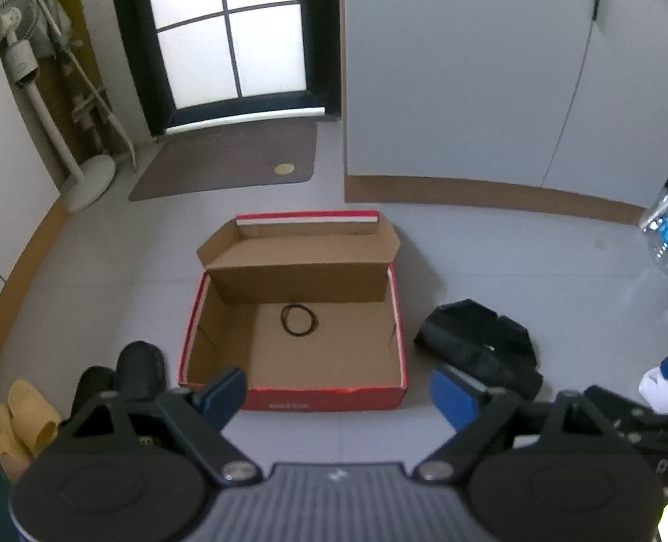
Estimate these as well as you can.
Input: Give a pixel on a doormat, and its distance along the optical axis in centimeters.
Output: (232, 159), 94.0cm
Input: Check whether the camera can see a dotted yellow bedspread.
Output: No
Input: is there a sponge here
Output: No
